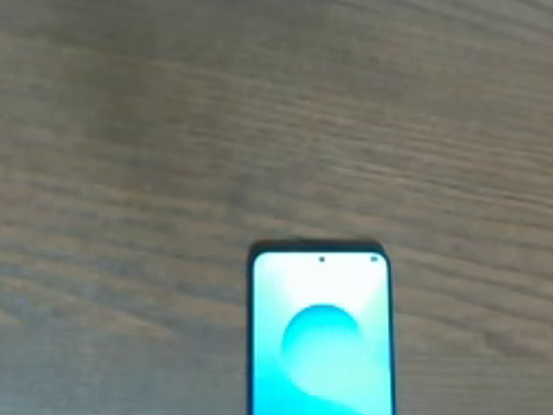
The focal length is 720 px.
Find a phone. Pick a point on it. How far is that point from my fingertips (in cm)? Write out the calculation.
Where the fingertips would meet: at (308, 411), depth ≈ 9.5 cm
Phone: at (321, 385), depth ≈ 35.4 cm
Forward = object depth − fingertip depth = 35.4 − 9.5 = 25.9 cm
Right of the fingertips ≈ 0.4 cm
Down from the fingertips ≈ 7.9 cm
Distance = √(forward² + right² + down²) = √(25.9² + 0.4² + 7.9²) = 27.1 cm
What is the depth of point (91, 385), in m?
0.334
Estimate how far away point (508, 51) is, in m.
0.438
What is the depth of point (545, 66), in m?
0.443
